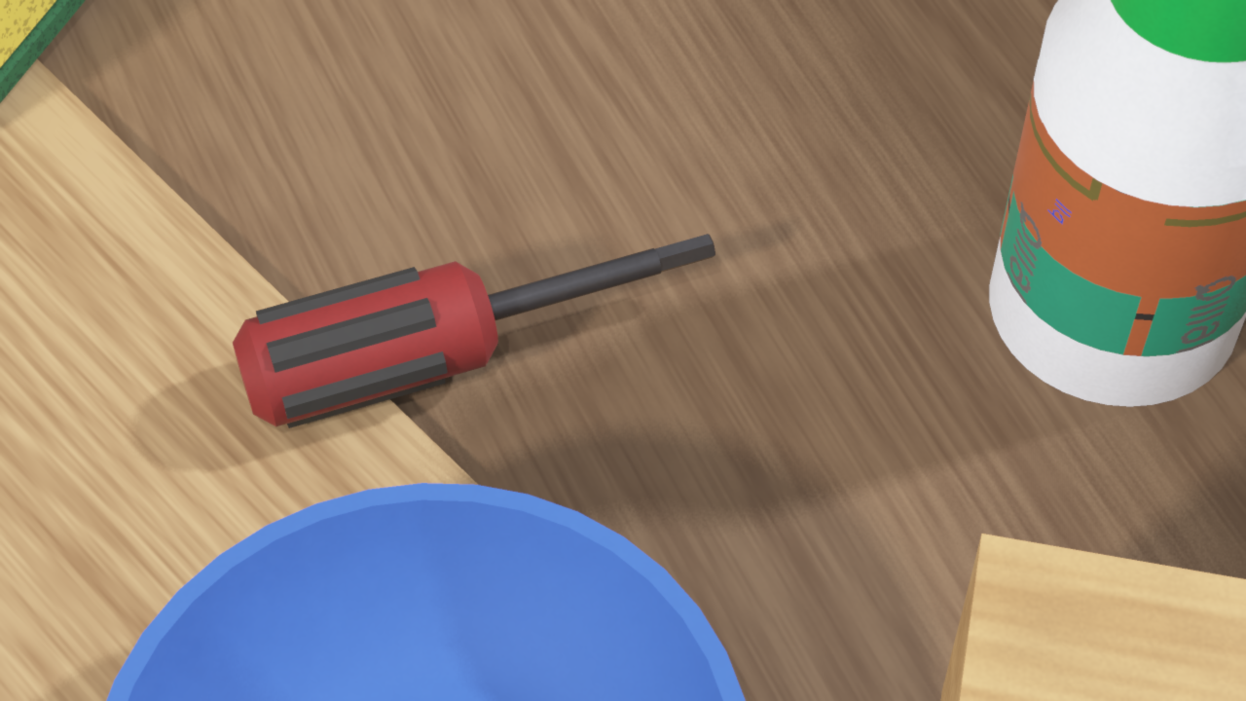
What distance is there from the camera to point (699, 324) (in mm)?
387

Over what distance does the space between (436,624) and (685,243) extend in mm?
81

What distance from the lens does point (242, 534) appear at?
360 mm

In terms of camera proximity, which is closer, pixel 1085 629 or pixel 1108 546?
pixel 1085 629

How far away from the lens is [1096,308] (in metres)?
0.357

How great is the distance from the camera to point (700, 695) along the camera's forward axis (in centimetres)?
32.0

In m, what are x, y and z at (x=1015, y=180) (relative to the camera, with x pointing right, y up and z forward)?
(0.064, 0.028, 0.362)

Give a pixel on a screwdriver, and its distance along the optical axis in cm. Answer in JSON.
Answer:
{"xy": [404, 332], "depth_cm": 36.1}

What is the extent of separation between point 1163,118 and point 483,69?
14.6 centimetres

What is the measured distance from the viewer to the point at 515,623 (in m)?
0.340

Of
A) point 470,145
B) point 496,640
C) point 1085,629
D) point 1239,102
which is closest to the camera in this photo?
point 1085,629

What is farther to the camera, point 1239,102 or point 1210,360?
point 1210,360

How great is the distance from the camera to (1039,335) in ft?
1.222

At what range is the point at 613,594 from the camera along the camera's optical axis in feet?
1.087

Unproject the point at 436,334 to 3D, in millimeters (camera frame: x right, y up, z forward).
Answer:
(-30, 3, 363)

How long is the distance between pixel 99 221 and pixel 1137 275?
18.2 cm

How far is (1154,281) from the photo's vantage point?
13.70 inches

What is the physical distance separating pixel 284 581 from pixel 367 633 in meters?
0.016
